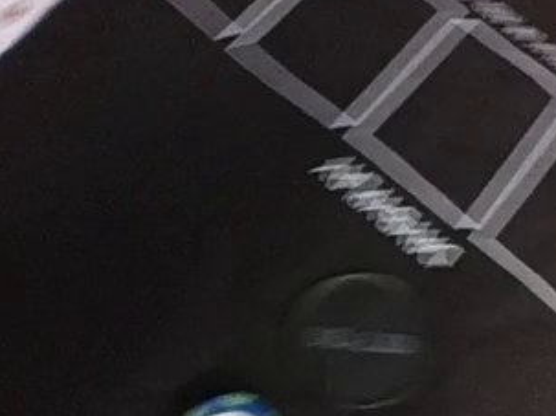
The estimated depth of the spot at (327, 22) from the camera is 31.8cm.
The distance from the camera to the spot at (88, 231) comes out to 29.0cm.
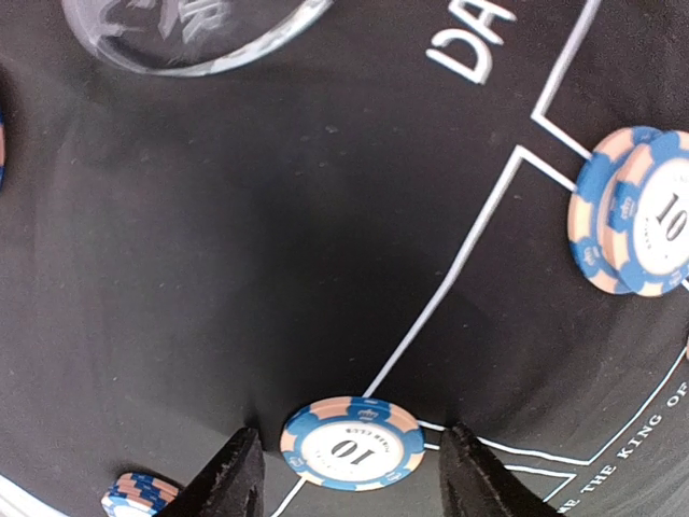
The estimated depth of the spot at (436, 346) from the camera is 8.0cm.
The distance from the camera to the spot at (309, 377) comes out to 8.4cm.
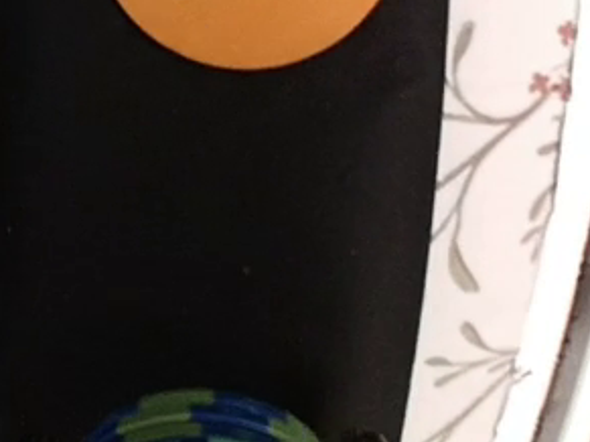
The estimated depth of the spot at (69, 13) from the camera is 10.3cm.
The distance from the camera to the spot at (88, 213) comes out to 11.2cm.
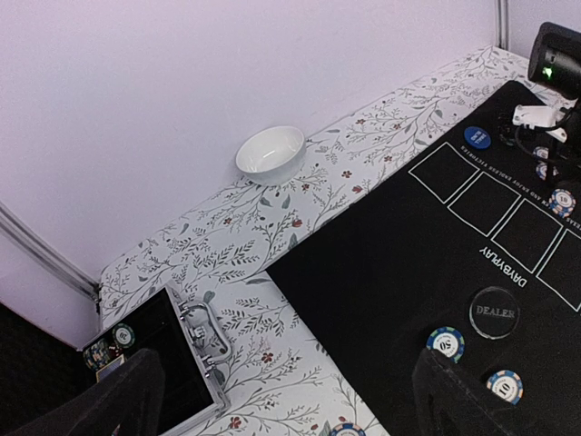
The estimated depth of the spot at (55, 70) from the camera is 32.7cm.
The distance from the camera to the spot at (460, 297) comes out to 30.6cm.
